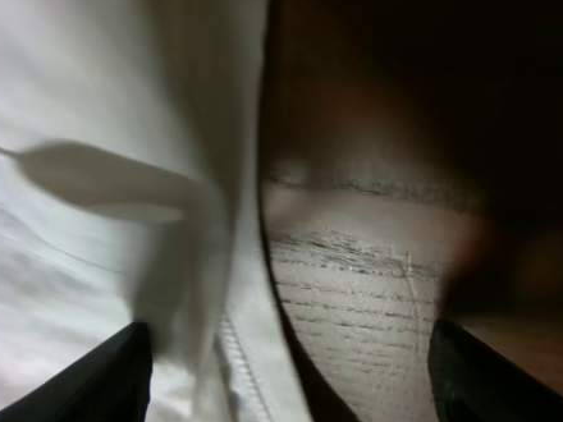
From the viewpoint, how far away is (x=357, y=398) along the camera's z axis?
0.396 ft

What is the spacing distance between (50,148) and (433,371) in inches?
3.75

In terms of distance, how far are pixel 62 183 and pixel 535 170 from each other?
9.4 centimetres

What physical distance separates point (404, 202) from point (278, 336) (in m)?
0.053

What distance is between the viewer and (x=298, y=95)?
0.087 m

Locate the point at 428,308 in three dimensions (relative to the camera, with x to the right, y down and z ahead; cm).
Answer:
(3.5, 2.4, 10.0)

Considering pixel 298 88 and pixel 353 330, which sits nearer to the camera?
pixel 298 88

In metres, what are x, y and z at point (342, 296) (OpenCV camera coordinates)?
(0.016, 0.022, 0.106)

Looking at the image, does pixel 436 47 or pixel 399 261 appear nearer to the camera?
pixel 436 47

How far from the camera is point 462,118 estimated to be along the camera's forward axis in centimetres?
7.9

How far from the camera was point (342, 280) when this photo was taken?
0.342ft

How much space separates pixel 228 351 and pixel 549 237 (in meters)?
0.086

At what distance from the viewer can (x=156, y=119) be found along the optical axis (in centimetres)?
7.9

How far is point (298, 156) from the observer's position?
9.3 centimetres

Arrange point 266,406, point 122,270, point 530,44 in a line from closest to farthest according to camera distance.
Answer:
1. point 530,44
2. point 122,270
3. point 266,406

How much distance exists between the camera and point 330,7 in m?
0.077

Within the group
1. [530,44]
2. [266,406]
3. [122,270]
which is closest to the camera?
[530,44]

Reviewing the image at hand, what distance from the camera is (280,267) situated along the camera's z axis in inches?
4.27

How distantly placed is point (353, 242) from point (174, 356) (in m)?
0.058

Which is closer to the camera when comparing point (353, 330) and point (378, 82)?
point (378, 82)

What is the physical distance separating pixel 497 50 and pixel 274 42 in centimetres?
4.2

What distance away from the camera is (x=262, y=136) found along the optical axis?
9.4cm

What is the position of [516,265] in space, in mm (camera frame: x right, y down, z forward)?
(50, 12, 88)
